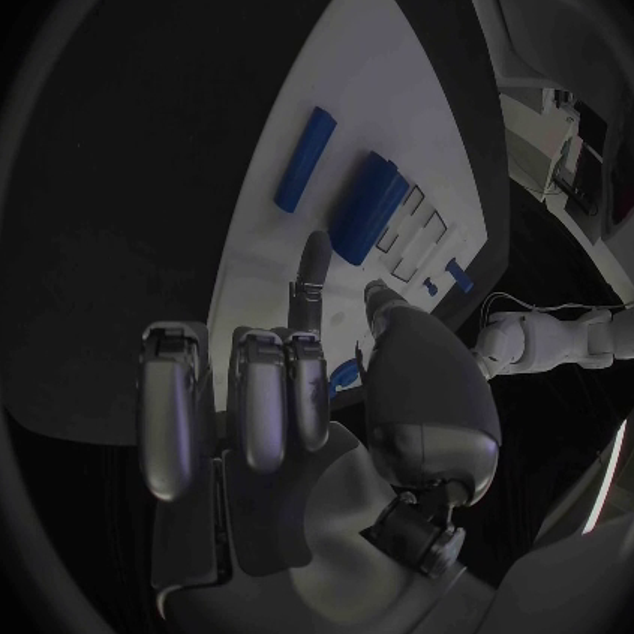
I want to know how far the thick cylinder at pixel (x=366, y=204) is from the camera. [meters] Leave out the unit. 0.115
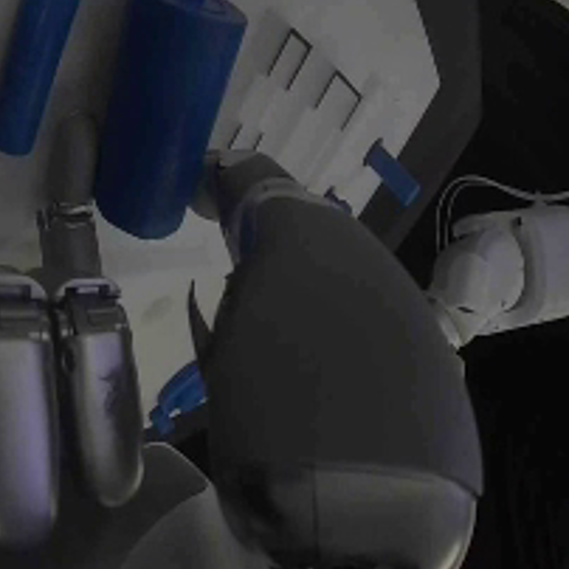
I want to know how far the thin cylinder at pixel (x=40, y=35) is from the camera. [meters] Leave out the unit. 0.065
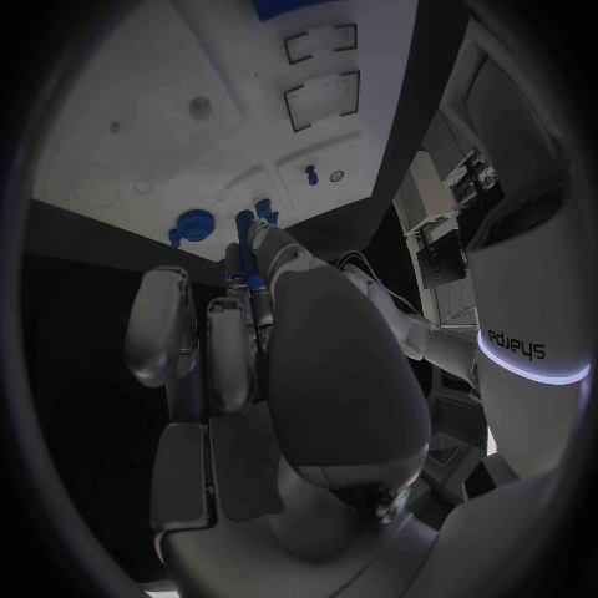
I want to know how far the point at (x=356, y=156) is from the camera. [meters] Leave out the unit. 0.194
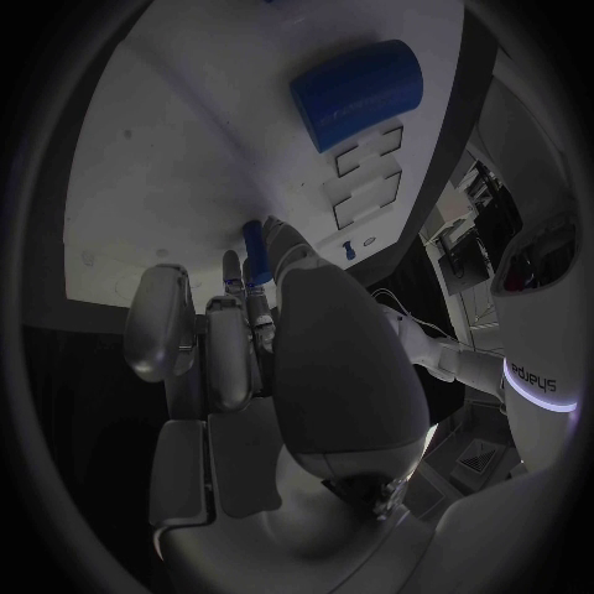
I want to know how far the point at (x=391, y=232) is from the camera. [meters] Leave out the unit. 0.261
